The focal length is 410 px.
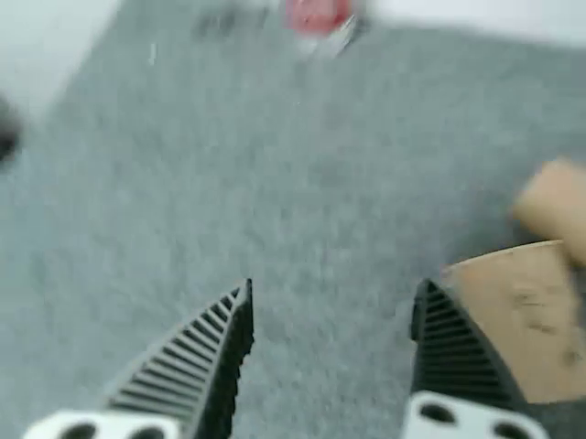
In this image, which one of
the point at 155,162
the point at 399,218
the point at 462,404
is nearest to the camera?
the point at 462,404

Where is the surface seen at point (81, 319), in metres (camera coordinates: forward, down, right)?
(0.361, 0.089, -0.183)

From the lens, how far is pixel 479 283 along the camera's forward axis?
25.3 centimetres

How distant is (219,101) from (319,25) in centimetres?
13.7

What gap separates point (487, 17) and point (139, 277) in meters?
0.421

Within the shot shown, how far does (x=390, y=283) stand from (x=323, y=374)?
0.276 feet

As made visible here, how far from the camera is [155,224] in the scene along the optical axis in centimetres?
40.2

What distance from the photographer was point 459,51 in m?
0.425

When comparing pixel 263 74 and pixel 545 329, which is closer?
pixel 545 329

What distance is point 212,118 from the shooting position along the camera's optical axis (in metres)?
0.462

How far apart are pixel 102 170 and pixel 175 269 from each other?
16.3cm

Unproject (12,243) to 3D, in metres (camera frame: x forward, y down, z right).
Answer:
(0.427, 0.027, -0.288)

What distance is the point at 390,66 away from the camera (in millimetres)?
431

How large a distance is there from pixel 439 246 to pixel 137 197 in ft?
0.964

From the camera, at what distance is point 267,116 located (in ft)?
1.468

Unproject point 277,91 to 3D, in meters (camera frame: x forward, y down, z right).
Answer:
(0.462, -0.141, -0.016)

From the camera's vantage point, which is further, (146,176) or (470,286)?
(146,176)

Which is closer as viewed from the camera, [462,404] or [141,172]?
[462,404]

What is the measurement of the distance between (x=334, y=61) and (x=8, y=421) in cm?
44.5

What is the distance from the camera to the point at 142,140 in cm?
46.2

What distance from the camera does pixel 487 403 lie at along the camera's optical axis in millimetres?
76

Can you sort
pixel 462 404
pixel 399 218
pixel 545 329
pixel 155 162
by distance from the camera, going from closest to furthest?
pixel 462 404 → pixel 545 329 → pixel 399 218 → pixel 155 162

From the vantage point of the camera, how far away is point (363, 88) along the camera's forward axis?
429 millimetres
